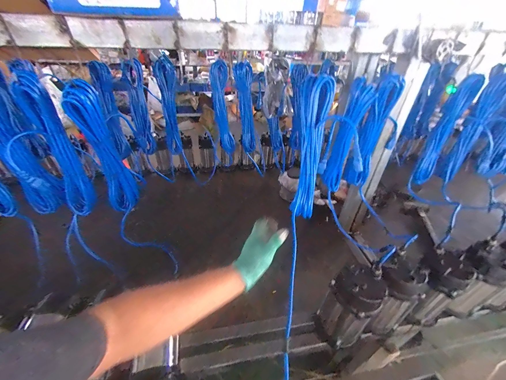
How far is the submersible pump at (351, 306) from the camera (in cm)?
62.4
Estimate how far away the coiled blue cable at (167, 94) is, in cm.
88.5
